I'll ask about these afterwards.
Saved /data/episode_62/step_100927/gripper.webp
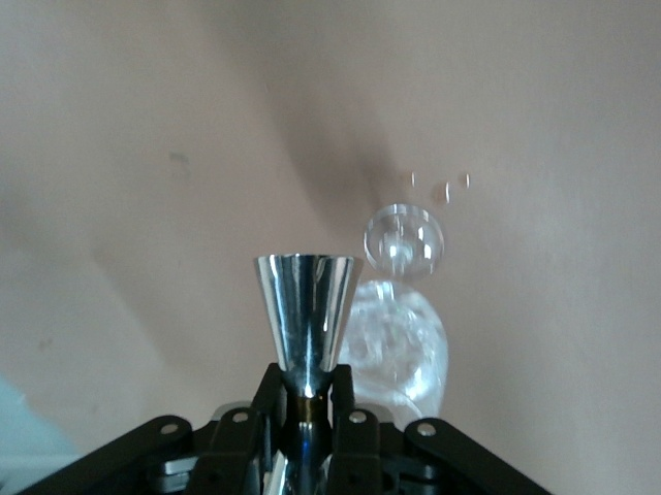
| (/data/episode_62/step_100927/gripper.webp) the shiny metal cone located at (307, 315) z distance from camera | 131mm. |
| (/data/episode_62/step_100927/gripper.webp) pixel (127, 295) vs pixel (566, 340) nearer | Pixel (566, 340). |
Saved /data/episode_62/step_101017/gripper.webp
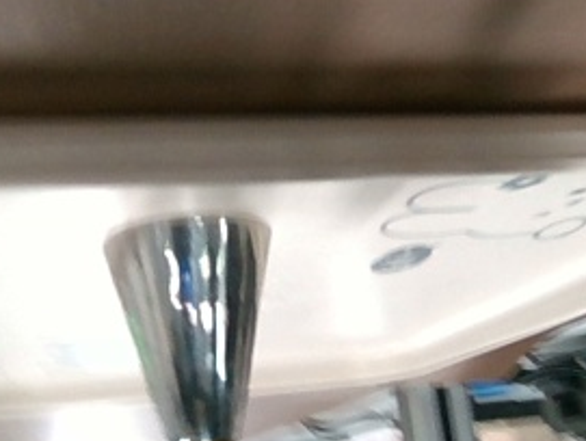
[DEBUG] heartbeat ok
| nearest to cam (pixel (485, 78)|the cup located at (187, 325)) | Pixel (485, 78). |
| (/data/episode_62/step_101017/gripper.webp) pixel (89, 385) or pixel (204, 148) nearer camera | Pixel (204, 148). |
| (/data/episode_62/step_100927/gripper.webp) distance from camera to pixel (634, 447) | 395mm. |
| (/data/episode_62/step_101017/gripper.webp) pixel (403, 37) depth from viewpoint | 126mm. |
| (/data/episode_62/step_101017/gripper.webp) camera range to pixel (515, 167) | 148mm. |
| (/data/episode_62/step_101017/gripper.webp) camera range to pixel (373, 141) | 138mm. |
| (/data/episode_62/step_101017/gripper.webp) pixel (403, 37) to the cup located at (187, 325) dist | 85mm. |
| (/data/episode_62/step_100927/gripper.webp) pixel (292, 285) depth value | 130mm. |
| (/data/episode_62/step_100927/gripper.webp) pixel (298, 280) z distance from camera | 129mm. |
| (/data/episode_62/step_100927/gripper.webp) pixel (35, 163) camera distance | 412mm. |
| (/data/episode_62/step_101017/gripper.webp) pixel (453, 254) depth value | 251mm. |
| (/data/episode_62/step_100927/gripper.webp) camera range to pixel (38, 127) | 391mm. |
